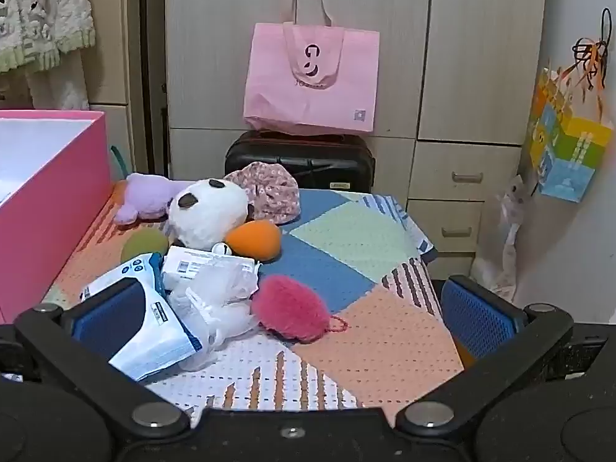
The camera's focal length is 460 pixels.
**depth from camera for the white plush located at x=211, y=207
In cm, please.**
around 43.6 cm

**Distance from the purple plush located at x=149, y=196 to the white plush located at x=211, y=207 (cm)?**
around 10.0 cm

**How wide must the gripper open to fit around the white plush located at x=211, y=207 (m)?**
around 0.079 m

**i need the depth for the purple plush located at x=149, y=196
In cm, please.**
around 49.5 cm

